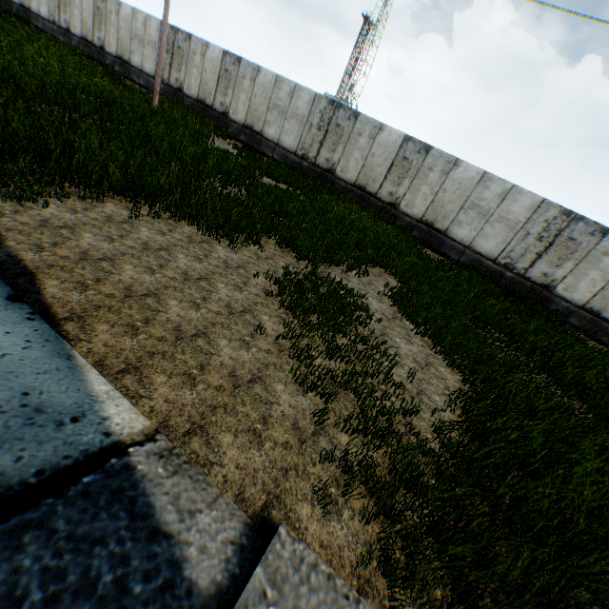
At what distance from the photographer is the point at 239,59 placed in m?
16.0

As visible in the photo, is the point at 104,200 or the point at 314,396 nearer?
the point at 314,396

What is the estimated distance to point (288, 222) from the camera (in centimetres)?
838

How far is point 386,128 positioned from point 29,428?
15.6m

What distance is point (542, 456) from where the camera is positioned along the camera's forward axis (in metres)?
4.12

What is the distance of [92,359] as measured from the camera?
323 centimetres

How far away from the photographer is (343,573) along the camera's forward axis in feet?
8.42

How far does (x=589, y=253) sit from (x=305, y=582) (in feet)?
49.5

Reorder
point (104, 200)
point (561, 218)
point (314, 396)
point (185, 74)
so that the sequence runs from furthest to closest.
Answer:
point (185, 74)
point (561, 218)
point (104, 200)
point (314, 396)

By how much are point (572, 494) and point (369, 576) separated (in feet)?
8.95

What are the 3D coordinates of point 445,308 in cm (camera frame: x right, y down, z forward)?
(382, 12, 823)

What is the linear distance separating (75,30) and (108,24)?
366 centimetres

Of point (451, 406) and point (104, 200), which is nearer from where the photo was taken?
point (451, 406)

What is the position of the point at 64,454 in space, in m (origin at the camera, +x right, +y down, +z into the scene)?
(-1.80, 1.12, 2.28)

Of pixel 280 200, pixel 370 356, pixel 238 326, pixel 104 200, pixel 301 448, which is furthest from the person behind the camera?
pixel 280 200

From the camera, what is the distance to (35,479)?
2.05 m

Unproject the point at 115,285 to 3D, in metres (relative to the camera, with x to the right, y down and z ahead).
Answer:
(-2.63, -0.26, 4.25)

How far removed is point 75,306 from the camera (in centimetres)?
369

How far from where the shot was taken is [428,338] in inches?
266

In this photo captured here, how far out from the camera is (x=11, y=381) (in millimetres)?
2564

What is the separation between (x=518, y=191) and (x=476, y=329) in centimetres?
784

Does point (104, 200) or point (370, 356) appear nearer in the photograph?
point (370, 356)

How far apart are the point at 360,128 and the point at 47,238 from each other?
13.7 meters
